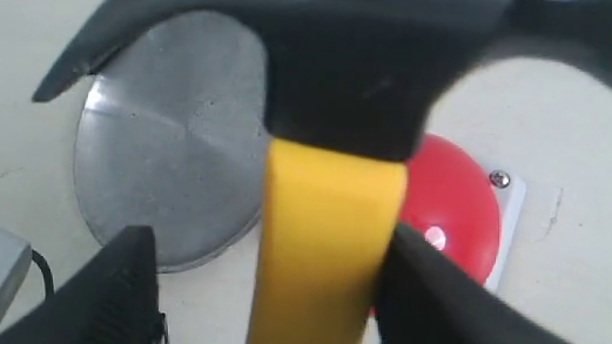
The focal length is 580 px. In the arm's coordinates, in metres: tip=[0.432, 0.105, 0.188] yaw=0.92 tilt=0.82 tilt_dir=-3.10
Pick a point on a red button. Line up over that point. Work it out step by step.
Red button: pixel (455, 200)
Going straight down, the gripper lands at: (471, 262)
Gap right in the picture ~ -0.004 m
Gap up in the picture ~ 0.027 m
Picture right, in the arm's axes = (cos(yaw), sin(yaw)) = (cos(0.92), sin(0.92)) = (0.606, 0.796)
Picture up, in the arm's axes = (-sin(yaw), cos(yaw)) = (-0.796, 0.606)
Move = gap right * picture right + gap up * picture up = -0.004 * (0.606, 0.796) + 0.027 * (-0.796, 0.606) = (-0.024, 0.013) m
Goal = tip + move = (0.432, 0.105) + (-0.024, 0.013) = (0.408, 0.118) m
Length of the move = sqrt((-0.024)**2 + 0.013**2) = 0.027 m
Lined up already (within 0.02 m)? 0.027 >= 0.02, so no
